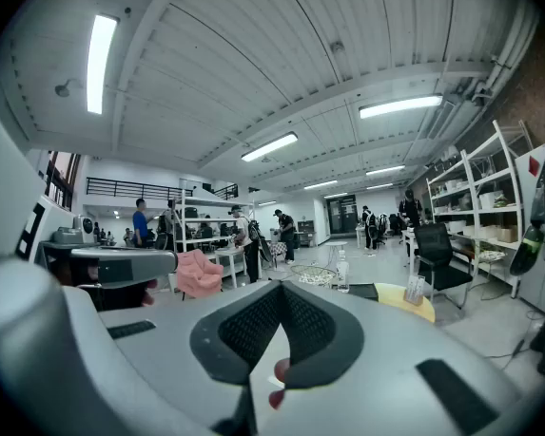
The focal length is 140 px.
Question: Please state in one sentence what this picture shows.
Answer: The picture shows a wide-angle view from a gripper of a large, bright indoor workspace with several people, shelves and furniture.

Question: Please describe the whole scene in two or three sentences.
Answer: A spacious room with a white ceiling and long bright lights is seen through a wide-angle lens, with the dark jaws of a gripper in the foreground. Several people stand further back among white shelves and tables. A pink armchair is on the left, and a black office chair stands near a loaded shelving unit on the right.

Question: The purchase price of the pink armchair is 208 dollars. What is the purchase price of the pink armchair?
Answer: 208 dollars

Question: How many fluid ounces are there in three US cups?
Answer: There are 24 US fluid ounces in three US cups.

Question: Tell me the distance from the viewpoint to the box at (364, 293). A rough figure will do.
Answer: ~2 feet

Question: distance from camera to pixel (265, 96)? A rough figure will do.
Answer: ~5 feet

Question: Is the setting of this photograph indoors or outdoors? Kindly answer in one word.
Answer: Indoors

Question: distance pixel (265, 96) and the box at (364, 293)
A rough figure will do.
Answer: ~8 feet

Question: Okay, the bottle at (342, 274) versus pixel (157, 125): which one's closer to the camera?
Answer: The bottle at (342, 274)

